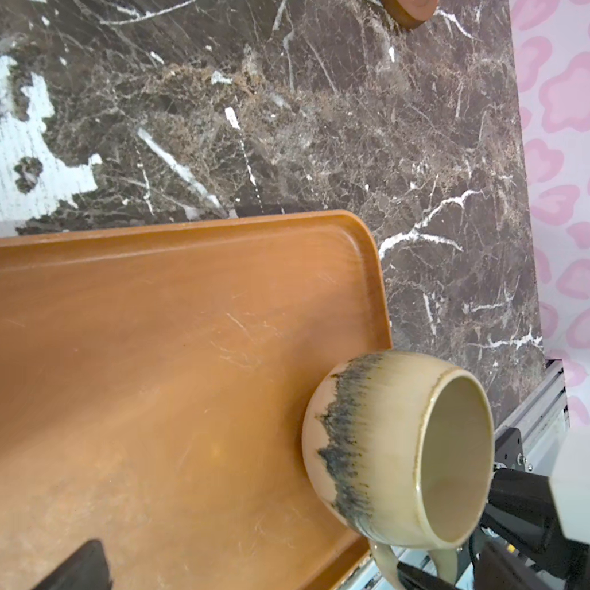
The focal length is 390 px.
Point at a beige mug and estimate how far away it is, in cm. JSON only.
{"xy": [400, 420], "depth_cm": 18.8}
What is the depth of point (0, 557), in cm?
14.7
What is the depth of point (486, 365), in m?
0.43
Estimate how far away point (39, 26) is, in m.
0.16
